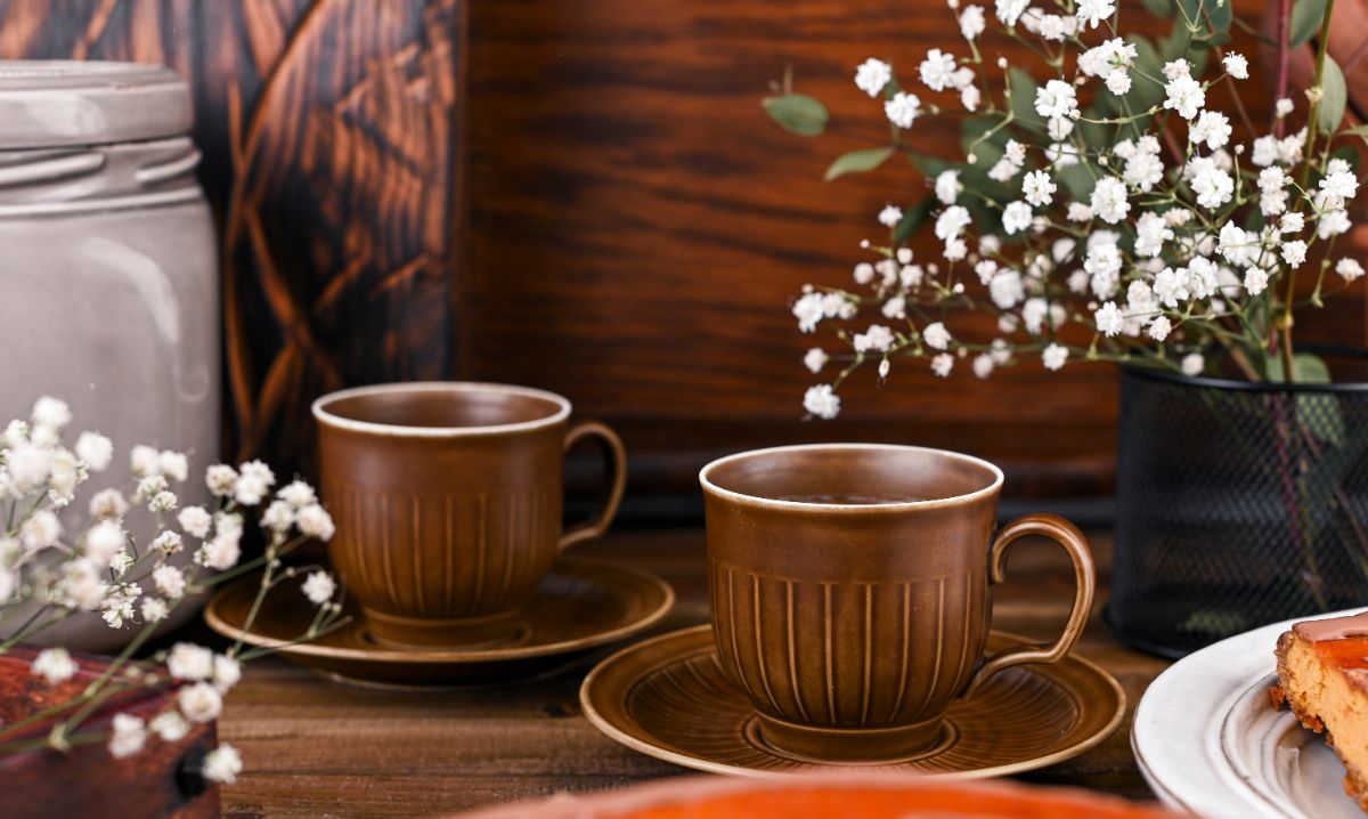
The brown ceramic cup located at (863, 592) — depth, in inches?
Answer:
23.4 inches.
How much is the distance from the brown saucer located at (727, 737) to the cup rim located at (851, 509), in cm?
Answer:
8.4 centimetres.
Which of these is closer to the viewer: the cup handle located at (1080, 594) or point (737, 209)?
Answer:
The cup handle located at (1080, 594).
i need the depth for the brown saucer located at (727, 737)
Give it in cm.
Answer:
63.4 centimetres.
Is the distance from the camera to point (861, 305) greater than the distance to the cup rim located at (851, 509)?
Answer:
Yep.
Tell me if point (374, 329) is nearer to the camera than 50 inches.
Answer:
Yep.
